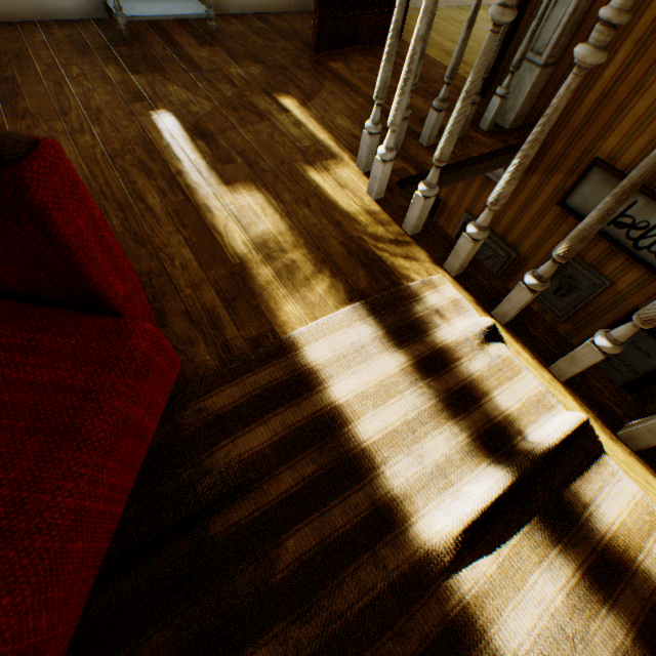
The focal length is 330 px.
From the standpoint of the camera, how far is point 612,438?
4.31 feet

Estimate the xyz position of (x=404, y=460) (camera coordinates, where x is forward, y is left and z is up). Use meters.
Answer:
(1.14, -0.26, -0.46)

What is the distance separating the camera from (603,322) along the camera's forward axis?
2973 millimetres

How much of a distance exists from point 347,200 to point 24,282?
1.60m

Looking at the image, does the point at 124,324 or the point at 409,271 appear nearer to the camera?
the point at 124,324

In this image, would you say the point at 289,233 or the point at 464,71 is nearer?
the point at 289,233

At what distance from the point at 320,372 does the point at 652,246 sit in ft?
9.30

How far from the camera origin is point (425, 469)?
1131 millimetres

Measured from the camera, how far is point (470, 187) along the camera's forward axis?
3510 mm

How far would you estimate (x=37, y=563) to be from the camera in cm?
50

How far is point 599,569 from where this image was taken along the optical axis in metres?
1.03

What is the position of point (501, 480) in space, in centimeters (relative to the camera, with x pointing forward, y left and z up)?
(110, -58, -51)

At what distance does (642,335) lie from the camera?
9.03ft

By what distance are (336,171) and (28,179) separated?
6.06 feet

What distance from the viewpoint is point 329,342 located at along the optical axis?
1362 millimetres

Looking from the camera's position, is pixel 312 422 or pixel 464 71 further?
pixel 464 71

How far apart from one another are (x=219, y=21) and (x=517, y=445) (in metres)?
4.41

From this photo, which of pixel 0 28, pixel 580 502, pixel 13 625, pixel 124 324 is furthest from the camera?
pixel 0 28

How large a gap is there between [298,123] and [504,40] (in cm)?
186

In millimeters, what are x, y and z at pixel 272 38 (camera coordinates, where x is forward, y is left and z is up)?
(3180, 542, 2807)

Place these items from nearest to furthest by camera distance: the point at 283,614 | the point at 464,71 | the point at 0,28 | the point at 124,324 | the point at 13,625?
the point at 13,625
the point at 124,324
the point at 283,614
the point at 0,28
the point at 464,71

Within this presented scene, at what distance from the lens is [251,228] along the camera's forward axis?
5.61 feet

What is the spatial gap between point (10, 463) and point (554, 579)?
4.63 feet
